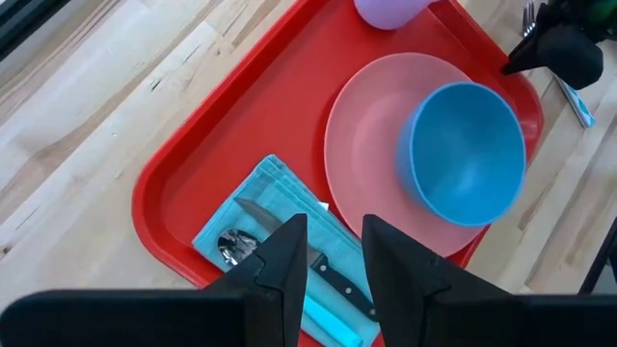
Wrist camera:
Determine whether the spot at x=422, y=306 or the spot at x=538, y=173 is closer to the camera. the spot at x=422, y=306
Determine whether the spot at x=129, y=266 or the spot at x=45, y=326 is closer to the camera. the spot at x=45, y=326
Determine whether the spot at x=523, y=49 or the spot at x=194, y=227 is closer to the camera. the spot at x=194, y=227
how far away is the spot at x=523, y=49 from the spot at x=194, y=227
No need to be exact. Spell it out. forty-four centimetres
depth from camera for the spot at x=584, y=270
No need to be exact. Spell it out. forty-seven centimetres
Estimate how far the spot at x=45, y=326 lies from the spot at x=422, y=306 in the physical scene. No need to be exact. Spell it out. six centimetres
